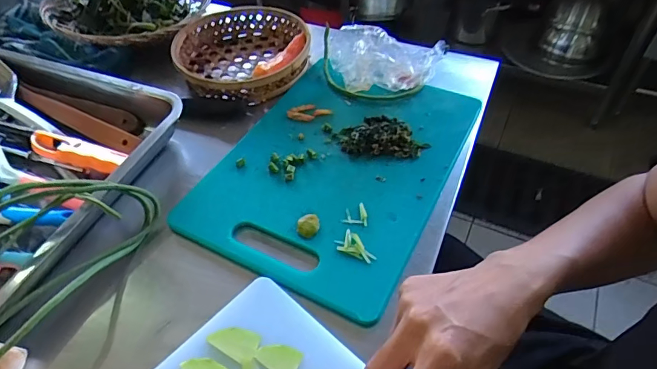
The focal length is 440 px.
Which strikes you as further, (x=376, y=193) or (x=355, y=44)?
(x=355, y=44)

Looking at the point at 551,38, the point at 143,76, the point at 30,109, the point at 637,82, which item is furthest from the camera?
the point at 551,38

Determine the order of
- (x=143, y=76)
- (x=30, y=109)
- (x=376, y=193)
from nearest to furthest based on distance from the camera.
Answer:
(x=376, y=193)
(x=30, y=109)
(x=143, y=76)

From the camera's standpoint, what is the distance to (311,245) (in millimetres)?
449

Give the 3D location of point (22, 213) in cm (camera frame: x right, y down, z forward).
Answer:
(-31.8, 3.0, 45.6)

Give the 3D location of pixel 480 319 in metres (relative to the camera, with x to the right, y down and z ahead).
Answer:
(0.103, 0.091, 0.297)

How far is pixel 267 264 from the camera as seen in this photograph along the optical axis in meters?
0.434

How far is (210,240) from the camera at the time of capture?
17.97 inches

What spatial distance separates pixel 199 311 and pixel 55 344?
0.134 metres

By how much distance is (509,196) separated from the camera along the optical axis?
1.696m

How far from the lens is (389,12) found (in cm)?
232.3

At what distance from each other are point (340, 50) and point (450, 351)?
45.1cm

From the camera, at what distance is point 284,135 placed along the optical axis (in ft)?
1.830

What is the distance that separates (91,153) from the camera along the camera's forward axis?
513 millimetres

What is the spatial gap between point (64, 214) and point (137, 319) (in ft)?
0.499

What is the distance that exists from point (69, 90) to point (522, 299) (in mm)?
635

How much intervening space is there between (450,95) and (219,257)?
38.2 centimetres

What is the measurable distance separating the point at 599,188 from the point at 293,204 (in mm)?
1679

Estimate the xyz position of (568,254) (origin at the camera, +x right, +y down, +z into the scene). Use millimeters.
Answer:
(188, 54, 342)

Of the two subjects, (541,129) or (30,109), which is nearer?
(30,109)

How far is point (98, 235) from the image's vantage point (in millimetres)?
489

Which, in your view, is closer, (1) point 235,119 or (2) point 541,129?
(1) point 235,119

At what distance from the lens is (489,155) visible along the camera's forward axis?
6.112ft
